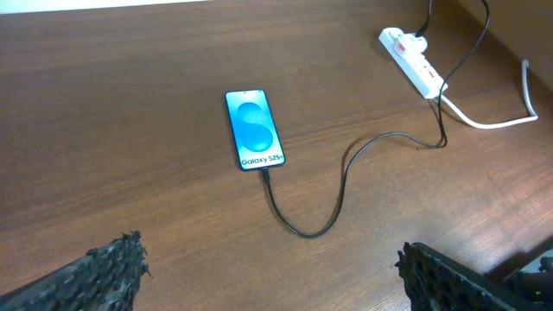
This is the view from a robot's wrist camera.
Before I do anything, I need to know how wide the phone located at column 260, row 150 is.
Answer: 7.3 centimetres, roughly.
